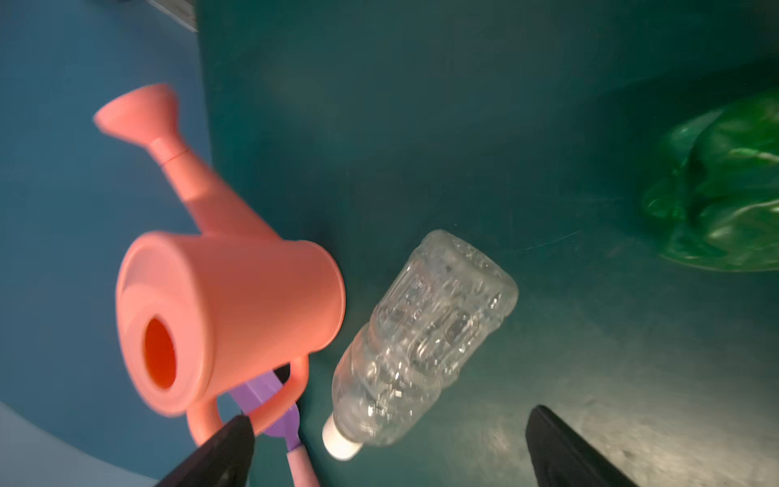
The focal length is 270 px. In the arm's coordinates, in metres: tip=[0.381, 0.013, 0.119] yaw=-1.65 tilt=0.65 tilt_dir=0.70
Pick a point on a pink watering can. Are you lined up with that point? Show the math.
Pink watering can: at (231, 300)
Where the gripper would land if lowered vertically: (429, 368)
Offset right in the image ≈ -0.091 m
Offset up in the image ≈ 0.033 m
Image right, in the arm's axes = (cos(yaw), sin(yaw)) = (cos(-1.65), sin(-1.65)) = (-0.079, -0.997)
Image up, in the arm's axes = (-sin(yaw), cos(yaw)) = (0.997, -0.079)
Move = offset right * image right + offset up * image up = -0.091 * (-0.079, -0.997) + 0.033 * (0.997, -0.079) = (0.040, 0.088) m
Target = tip + move = (0.381, 0.013) + (0.040, 0.088) = (0.421, 0.101) m
Distance to move = sqrt(0.040^2 + 0.088^2) = 0.097 m
Lined up (within 0.02 m)? 0.097 >= 0.02, so no
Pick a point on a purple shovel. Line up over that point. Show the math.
Purple shovel: at (252, 393)
Where the gripper would land if lowered vertically: (429, 368)
Offset right in the image ≈ -0.202 m
Offset up in the image ≈ -0.074 m
Image right, in the arm's axes = (cos(yaw), sin(yaw)) = (cos(-1.65), sin(-1.65)) = (-0.079, -0.997)
Image up, in the arm's axes = (-sin(yaw), cos(yaw)) = (0.997, -0.079)
Move = offset right * image right + offset up * image up = -0.202 * (-0.079, -0.997) + (-0.074) * (0.997, -0.079) = (-0.058, 0.207) m
Target = tip + move = (0.381, 0.013) + (-0.058, 0.207) = (0.323, 0.220) m
Distance to move = sqrt((-0.058)^2 + 0.207^2) = 0.215 m
Lined up before moving (within 0.02 m)? 0.215 >= 0.02, so no
